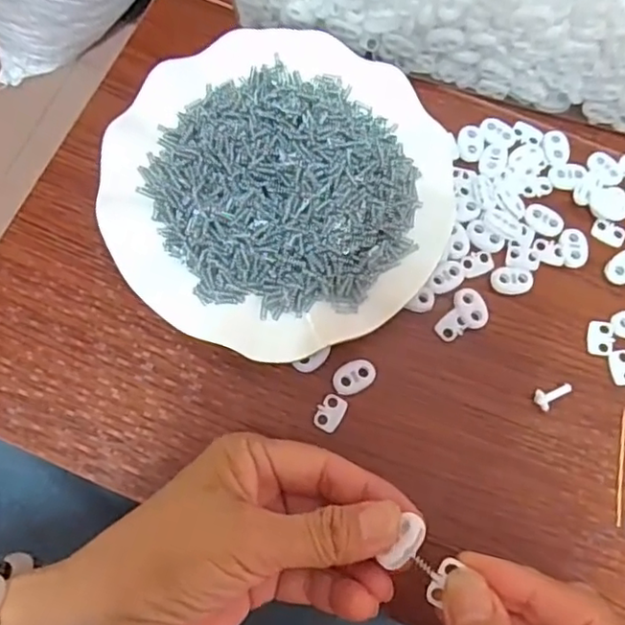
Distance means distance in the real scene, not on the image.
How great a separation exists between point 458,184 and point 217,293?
0.153 metres

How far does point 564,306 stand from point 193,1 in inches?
12.14

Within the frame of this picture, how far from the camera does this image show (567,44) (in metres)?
0.318

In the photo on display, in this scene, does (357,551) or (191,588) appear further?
(357,551)

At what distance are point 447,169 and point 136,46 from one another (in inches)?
8.20

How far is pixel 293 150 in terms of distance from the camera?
0.328 m

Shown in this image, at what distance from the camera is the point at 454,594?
0.212 m

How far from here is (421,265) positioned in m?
0.320

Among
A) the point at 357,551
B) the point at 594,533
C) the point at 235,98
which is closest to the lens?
the point at 357,551

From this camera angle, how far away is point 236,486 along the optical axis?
9.49 inches

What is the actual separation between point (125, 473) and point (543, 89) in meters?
0.312

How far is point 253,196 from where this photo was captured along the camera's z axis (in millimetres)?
326

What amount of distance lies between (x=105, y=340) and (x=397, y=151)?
18.9 cm

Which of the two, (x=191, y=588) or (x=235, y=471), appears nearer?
(x=191, y=588)

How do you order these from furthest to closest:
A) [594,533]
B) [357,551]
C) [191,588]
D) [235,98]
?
[235,98], [594,533], [357,551], [191,588]

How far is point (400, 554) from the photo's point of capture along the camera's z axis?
8.86 inches

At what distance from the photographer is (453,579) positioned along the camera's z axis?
215mm

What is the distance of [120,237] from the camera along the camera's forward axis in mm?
314

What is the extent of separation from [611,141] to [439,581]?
0.918 ft

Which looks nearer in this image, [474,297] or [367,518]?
[367,518]

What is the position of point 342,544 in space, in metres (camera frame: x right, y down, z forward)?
(0.011, 0.086, 0.226)

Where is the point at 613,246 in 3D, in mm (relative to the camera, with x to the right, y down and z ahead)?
(171, -37, 345)

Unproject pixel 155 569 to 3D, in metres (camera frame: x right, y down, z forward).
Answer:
(-0.052, 0.086, 0.203)
